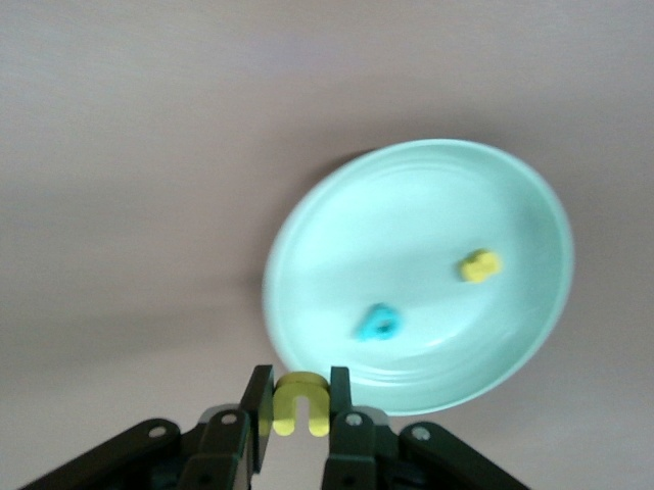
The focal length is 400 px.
Q1. Figure out whether the spot at pixel (x=113, y=331) or the spot at pixel (x=409, y=445) is nearer the camera.
A1. the spot at pixel (x=409, y=445)

Q2. Figure out whether the spot at pixel (x=337, y=58) or the spot at pixel (x=104, y=379) is nearer the camera.
A2. the spot at pixel (x=337, y=58)

Q3. What's the camera's distance to the spot at pixel (x=459, y=341)? No need to be exact.
A3. roughly 298 millimetres

Q4. Is the spot at pixel (x=380, y=257) at less than 200 millimetres from the camera?
A4. no

Q5. What's the camera's distance to the spot at pixel (x=181, y=337)? No need to be exact.
A5. roughly 278 millimetres

Q6. Say how far the spot at pixel (x=113, y=331) is from the spot at pixel (x=380, y=257). No need to be exact.
A6. roughly 191 millimetres

